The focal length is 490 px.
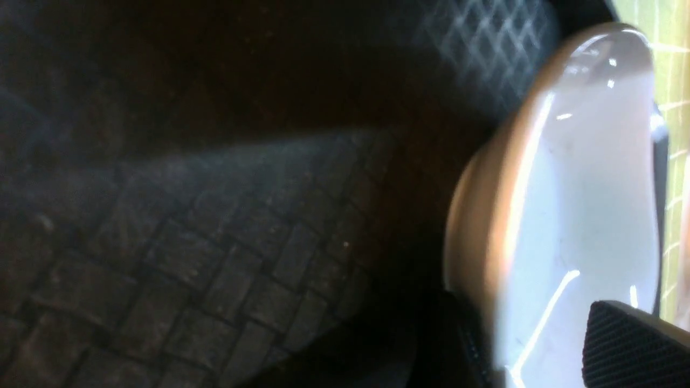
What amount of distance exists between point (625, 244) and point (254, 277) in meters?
0.143

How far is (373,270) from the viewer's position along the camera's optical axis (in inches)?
4.25

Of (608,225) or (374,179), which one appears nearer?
(374,179)

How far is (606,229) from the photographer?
163mm

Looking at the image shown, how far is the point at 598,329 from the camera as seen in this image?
0.107 metres

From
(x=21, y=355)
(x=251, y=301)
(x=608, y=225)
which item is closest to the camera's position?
(x=21, y=355)

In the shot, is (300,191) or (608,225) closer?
(300,191)

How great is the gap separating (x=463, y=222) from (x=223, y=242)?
0.188ft

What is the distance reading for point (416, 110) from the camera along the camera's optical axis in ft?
0.375

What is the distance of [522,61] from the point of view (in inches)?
5.97

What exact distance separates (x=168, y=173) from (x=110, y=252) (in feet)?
0.045

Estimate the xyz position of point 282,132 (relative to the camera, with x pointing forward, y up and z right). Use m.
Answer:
(0.086, 0.012, -0.011)

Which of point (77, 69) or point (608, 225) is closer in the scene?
point (77, 69)

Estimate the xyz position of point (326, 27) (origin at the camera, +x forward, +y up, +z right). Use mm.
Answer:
(92, 32, -4)

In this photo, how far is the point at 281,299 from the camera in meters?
0.090

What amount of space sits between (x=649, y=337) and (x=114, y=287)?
0.316 ft

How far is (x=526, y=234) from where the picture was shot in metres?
0.131

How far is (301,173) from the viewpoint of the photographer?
90 mm

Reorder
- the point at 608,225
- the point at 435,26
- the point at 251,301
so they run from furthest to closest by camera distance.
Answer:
the point at 608,225
the point at 435,26
the point at 251,301

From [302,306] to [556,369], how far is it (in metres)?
0.095

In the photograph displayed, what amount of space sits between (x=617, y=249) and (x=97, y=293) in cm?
16.4

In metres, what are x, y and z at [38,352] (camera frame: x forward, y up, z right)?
(0.061, -0.019, -0.039)

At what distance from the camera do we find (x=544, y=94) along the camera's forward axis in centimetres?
10.7
